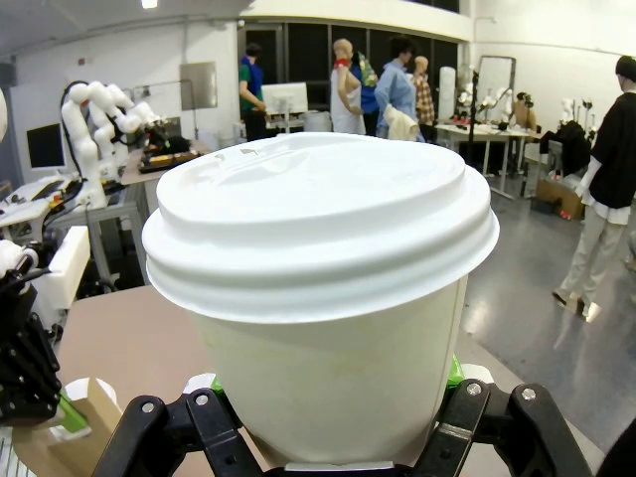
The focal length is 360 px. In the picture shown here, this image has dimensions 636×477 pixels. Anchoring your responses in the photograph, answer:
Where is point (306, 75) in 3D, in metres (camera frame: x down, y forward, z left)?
(-3.030, 5.885, 0.215)

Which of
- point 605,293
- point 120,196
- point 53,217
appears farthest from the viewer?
point 605,293

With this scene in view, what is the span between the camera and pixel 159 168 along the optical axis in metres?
1.95

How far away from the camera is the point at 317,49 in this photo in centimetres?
574.3

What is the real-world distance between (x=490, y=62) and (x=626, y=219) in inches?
235.56

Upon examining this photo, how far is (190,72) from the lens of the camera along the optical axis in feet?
17.32

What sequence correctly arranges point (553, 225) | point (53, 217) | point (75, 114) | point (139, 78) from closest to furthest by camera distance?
point (75, 114) < point (53, 217) < point (553, 225) < point (139, 78)

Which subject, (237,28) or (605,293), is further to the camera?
(237,28)

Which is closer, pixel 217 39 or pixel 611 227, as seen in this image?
pixel 611 227

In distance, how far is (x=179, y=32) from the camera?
16.109ft

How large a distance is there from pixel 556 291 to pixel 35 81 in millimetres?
7429

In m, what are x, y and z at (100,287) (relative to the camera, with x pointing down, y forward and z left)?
(0.277, 2.137, 1.479)

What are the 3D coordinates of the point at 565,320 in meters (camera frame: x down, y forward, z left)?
(0.501, 2.024, -1.683)

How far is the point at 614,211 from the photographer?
5.503ft

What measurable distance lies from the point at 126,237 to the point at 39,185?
0.87 meters

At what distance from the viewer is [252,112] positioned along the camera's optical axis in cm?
408.7

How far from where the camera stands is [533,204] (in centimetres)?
400.7

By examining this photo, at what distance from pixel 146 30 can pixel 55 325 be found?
4.92 m

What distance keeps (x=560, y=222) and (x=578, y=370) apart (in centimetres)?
258.1

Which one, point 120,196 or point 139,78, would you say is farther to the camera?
point 139,78

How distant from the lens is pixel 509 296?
7.683 ft

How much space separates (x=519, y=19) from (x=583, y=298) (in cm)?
593.0

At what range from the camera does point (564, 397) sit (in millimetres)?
1455
